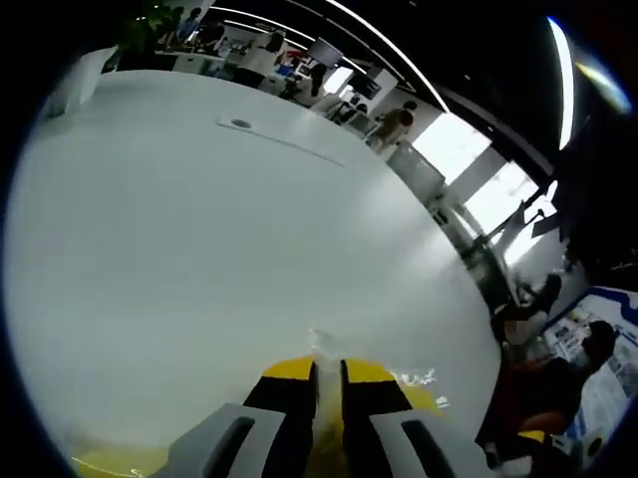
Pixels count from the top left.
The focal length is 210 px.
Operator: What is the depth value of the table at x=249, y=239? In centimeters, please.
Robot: 16.6cm
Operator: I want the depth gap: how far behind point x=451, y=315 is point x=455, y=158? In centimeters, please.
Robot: 342.8cm
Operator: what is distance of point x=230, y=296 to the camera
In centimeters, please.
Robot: 12.7cm
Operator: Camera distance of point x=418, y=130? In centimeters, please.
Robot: 425.7cm
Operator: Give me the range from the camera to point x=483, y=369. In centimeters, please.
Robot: 27.7cm
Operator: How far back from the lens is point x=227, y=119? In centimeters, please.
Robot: 28.6cm
